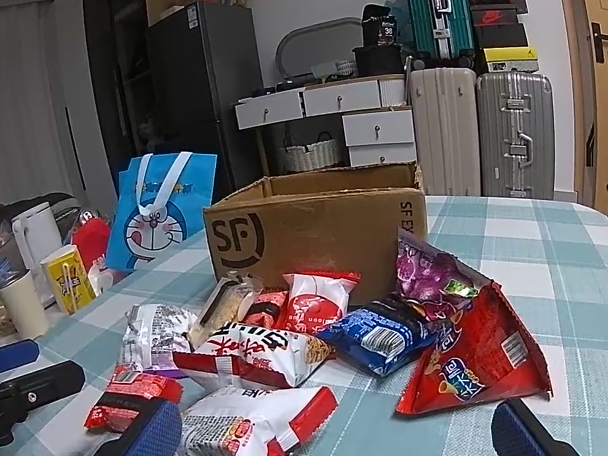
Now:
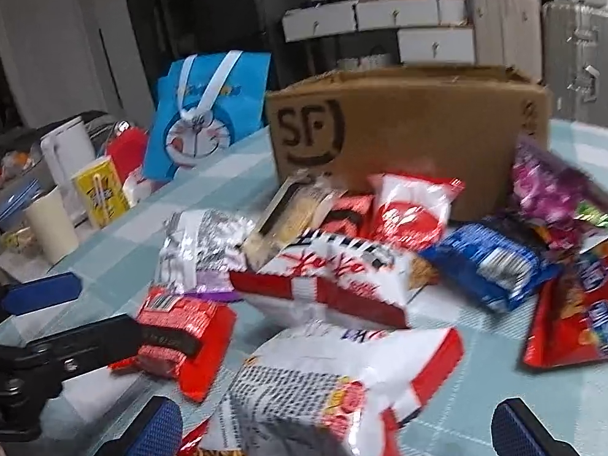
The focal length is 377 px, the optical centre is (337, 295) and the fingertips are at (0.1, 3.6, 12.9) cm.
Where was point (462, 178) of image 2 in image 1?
[357, 270]
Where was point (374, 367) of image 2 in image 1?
[260, 411]
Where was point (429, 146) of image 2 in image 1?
[331, 246]
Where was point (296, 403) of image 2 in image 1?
[210, 434]
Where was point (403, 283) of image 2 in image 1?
[298, 358]
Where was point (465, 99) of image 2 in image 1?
[355, 205]
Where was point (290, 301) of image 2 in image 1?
[215, 373]
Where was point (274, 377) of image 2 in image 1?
[199, 421]
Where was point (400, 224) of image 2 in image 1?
[306, 313]
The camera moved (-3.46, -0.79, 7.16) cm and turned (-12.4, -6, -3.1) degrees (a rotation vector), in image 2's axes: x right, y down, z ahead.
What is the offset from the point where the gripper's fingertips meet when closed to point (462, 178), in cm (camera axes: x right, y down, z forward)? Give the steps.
Match in image 1: (357, 270)
Lens distortion: too large to triangulate
Depth ≈ 25.9 cm
Right of the camera ≈ 9.3 cm
Down from the camera ≈ -8.7 cm
Offset = (right, down, depth) − fingertips = (9.3, -8.7, 25.9) − (0.1, 3.6, 12.9) = (9.2, -12.3, 13.0) cm
Between the fingers? no
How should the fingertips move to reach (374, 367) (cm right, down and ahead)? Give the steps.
Match in image 1: (260, 411)
Lens distortion: too large to triangulate
Depth ≈ 12.9 cm
Right of the camera = (x − centre x) × depth ÷ focal length = (374 − 337) × 12.9 ÷ 377 = 1.3 cm
Down from the camera = (y − centre y) × depth ÷ focal length = (367 − 295) × 12.9 ÷ 377 = 2.5 cm
Offset = (right, down, depth) − fingertips = (1.3, 2.5, 12.9) − (0.1, 3.6, 12.9) = (1.2, -1.1, 0.0) cm
Between the fingers? maybe
